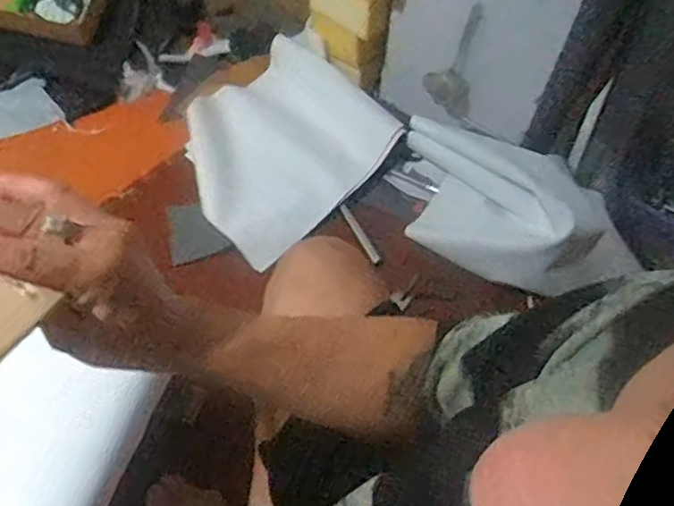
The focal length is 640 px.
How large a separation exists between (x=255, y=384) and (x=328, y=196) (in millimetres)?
751

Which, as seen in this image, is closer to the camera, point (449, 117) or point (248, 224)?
point (248, 224)

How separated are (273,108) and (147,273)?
905mm

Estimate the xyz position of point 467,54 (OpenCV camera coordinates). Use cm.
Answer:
(23.6, -35.9, 115.3)

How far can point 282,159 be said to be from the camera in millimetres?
1178

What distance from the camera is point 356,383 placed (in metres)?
0.46

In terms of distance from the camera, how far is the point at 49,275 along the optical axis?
352 millimetres

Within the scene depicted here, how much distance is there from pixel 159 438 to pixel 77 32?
815 millimetres

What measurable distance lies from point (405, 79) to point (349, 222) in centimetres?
31.8

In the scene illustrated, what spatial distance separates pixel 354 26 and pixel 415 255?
452 mm

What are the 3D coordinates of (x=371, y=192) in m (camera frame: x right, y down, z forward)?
(0.064, -0.111, 1.174)

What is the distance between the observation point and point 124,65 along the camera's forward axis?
1256 millimetres

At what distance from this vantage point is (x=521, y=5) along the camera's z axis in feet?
3.43

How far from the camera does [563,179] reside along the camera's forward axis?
1063 millimetres

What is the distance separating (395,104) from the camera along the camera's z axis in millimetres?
1280

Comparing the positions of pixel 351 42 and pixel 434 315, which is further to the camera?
pixel 351 42

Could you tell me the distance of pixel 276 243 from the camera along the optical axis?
3.554 ft

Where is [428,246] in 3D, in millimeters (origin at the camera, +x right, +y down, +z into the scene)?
(156, -11, 1082)

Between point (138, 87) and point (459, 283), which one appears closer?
point (459, 283)

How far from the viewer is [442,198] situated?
114.6 cm

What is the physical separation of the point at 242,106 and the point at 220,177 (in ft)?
0.62
